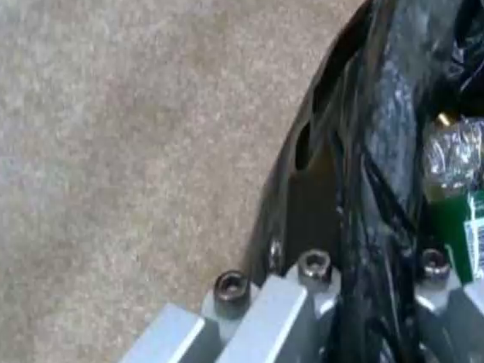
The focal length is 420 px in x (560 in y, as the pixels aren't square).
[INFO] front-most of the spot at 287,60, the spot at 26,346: the spot at 26,346
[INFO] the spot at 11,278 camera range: 34.2 centimeters
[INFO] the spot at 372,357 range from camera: 9.2 centimeters
